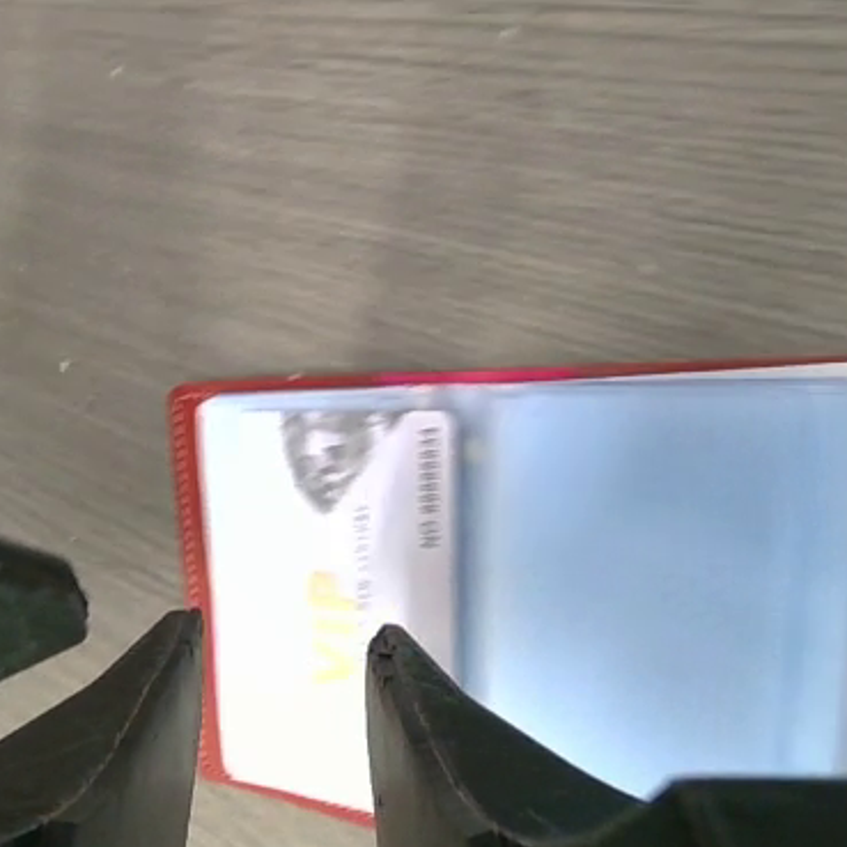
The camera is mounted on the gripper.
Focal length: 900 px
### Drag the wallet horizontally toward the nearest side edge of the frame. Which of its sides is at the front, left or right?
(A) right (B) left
A

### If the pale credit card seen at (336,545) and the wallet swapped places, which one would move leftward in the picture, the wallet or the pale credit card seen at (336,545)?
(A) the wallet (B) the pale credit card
A

